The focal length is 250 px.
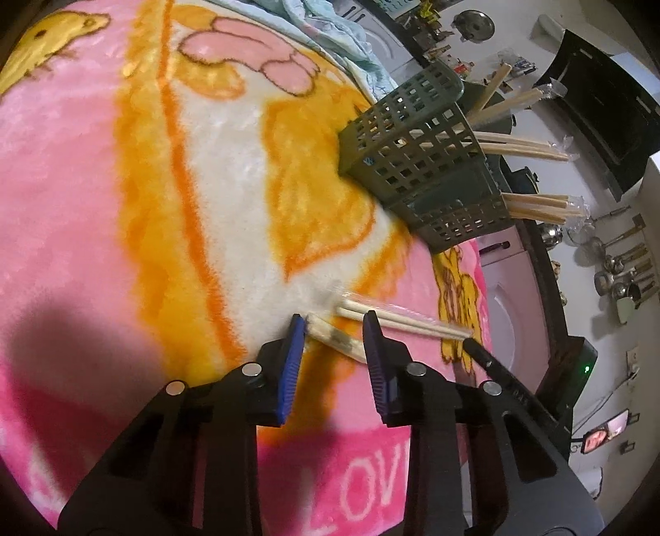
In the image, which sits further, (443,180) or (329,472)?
(443,180)

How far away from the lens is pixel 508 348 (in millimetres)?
470

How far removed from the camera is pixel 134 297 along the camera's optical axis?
7.0 cm

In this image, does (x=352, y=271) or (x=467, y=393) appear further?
(x=352, y=271)

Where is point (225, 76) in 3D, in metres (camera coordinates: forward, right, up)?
(0.135, -0.075, 0.133)

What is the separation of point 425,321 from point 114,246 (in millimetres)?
223

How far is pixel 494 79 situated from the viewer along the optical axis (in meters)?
0.146

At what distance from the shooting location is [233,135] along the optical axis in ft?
0.414

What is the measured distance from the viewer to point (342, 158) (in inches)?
7.76

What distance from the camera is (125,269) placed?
0.229 ft

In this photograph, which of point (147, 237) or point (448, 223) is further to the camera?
point (448, 223)

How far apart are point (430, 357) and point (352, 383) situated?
10.9 cm

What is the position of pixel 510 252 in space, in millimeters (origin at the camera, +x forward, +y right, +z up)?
(531, 460, 24)

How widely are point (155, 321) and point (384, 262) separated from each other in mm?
162

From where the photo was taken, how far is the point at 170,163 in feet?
0.307

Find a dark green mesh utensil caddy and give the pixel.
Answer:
[429, 169]

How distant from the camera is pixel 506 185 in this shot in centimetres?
24.0

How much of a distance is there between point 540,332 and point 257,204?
0.629 meters
